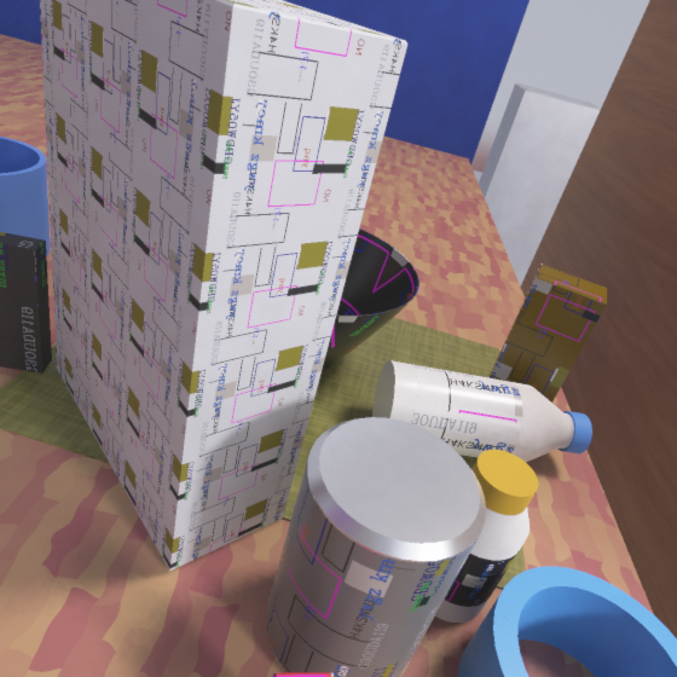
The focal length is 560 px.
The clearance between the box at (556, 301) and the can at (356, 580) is 0.198 m.
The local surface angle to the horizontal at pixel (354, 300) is 60°.
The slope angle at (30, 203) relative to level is 90°.
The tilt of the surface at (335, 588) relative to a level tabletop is 90°.
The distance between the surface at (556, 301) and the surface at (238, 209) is 0.288 m.
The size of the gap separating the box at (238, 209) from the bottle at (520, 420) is 0.085 m.
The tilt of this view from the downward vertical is 59°.
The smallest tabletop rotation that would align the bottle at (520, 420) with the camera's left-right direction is 2°.
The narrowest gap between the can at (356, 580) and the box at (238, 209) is 0.030 m.
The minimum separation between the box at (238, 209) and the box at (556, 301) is 0.208 m.
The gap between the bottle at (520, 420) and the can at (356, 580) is 0.087 m.
